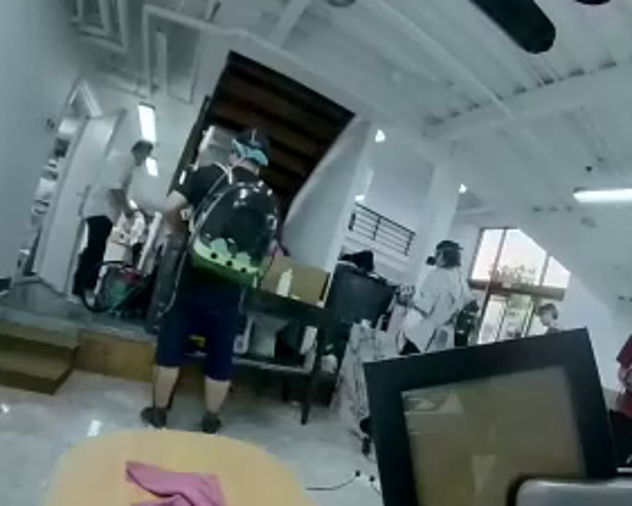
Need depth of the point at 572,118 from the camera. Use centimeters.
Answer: 226.2 centimeters
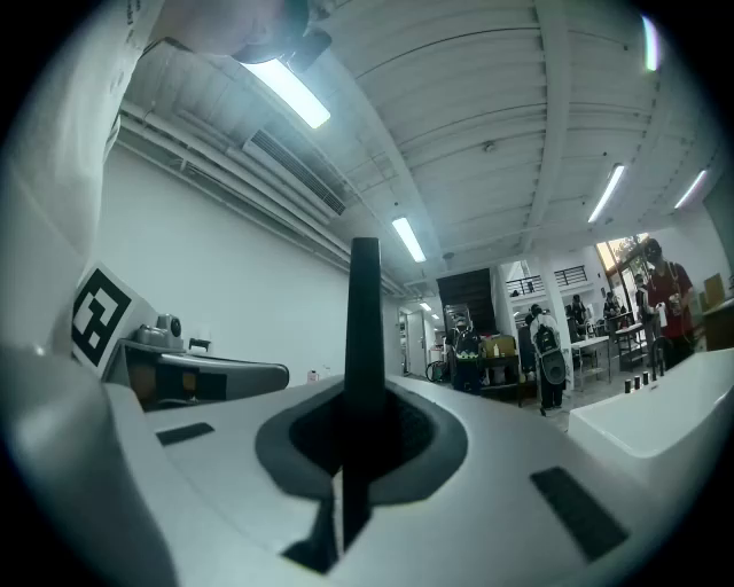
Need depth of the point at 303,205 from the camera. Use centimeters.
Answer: 177.9 centimeters
